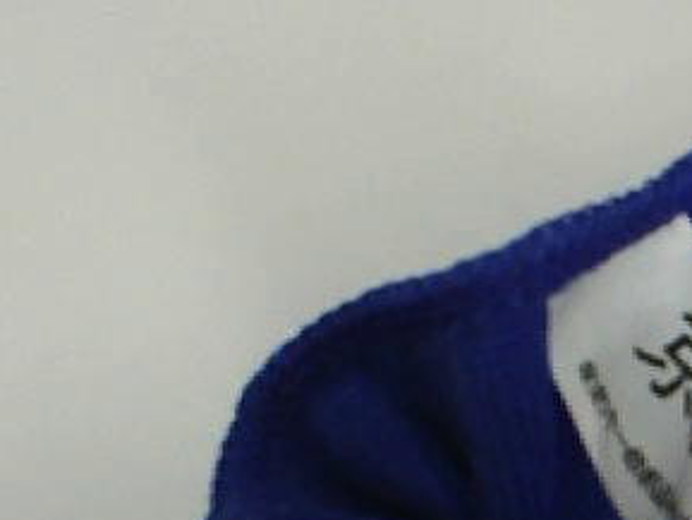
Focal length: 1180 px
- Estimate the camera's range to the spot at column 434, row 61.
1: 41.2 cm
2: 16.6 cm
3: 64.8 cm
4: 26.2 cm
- 4
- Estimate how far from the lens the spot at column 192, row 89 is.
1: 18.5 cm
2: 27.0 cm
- 2
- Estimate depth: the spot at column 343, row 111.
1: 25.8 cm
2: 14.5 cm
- 1
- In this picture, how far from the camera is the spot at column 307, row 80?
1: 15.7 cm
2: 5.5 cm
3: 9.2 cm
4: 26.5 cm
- 4
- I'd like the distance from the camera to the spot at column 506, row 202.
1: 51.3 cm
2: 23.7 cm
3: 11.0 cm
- 2
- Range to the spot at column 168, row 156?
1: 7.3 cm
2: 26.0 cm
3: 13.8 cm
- 2
